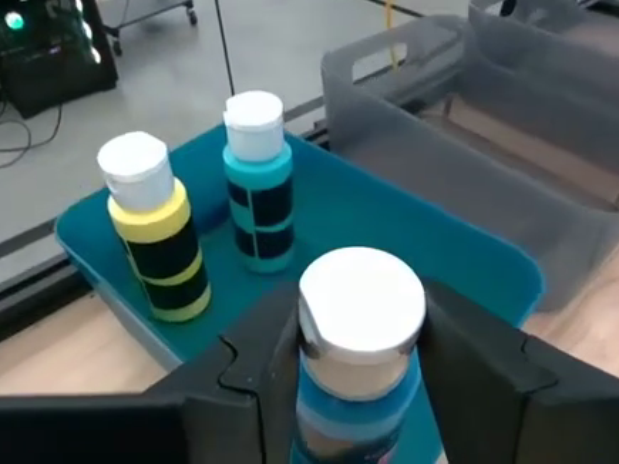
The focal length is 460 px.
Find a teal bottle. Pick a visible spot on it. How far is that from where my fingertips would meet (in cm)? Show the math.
Where the fingertips would meet: pixel (353, 293), depth ≈ 11.0 cm
Teal bottle: pixel (258, 181), depth ≈ 21.6 cm
Forward = object depth - fingertip depth = 21.6 - 11.0 = 10.6 cm
Right of the fingertips ≈ -3.5 cm
Down from the fingertips ≈ -3.4 cm
Total distance = √(forward² + right² + down²) = √(10.6² + (-3.5)² + (-3.4)²) = 11.7 cm
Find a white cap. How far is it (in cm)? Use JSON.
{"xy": [360, 298], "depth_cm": 9.2}
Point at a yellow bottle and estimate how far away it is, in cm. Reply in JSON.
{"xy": [154, 234], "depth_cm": 19.4}
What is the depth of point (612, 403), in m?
0.043
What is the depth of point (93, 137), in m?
1.877
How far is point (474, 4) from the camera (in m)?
0.376
